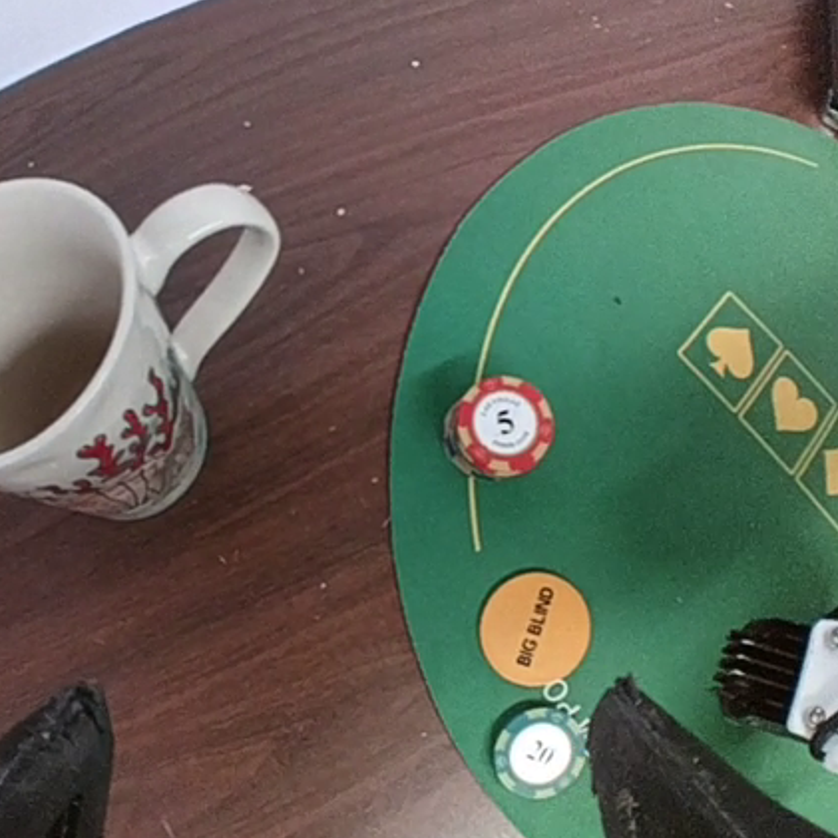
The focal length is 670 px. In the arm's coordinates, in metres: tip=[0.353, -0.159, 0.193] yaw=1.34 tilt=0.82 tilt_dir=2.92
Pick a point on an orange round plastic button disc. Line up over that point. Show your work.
Orange round plastic button disc: at (534, 624)
Where the gripper would land: (362, 676)
Offset right in the image: about 0.074 m
Offset up in the image: about 0.019 m
Image right, in the arm's axes = (cos(yaw), sin(yaw)) = (cos(1.34), sin(1.34)) = (0.229, 0.973)
Image up, in the arm's axes = (-sin(yaw), cos(yaw)) = (-0.973, 0.229)
Move = offset right * image right + offset up * image up = 0.074 * (0.229, 0.973) + 0.019 * (-0.973, 0.229) = (-0.002, 0.076) m
Goal = tip + move = (0.353, -0.159) + (-0.002, 0.076) = (0.351, -0.083) m
Length of the move = sqrt((-0.002)^2 + 0.076^2) = 0.076 m
Lined up before moving (within 0.02 m)? 0.076 >= 0.02, so no
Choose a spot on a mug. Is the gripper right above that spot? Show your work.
Mug: at (26, 371)
Where the gripper would land: (362, 676)
Offset right in the image: about -0.131 m
Offset up in the image: about 0.111 m
Image right, in the arm's axes = (cos(yaw), sin(yaw)) = (cos(1.34), sin(1.34)) = (0.229, 0.973)
Image up, in the arm's axes = (-sin(yaw), cos(yaw)) = (-0.973, 0.229)
Move = offset right * image right + offset up * image up = -0.131 * (0.229, 0.973) + 0.111 * (-0.973, 0.229) = (-0.138, -0.102) m
Goal = tip + move = (0.353, -0.159) + (-0.138, -0.102) = (0.215, -0.261) m
Length of the move = sqrt((-0.138)^2 + (-0.102)^2) = 0.172 m
Lined up (within 0.02 m)? 0.172 >= 0.02, so no
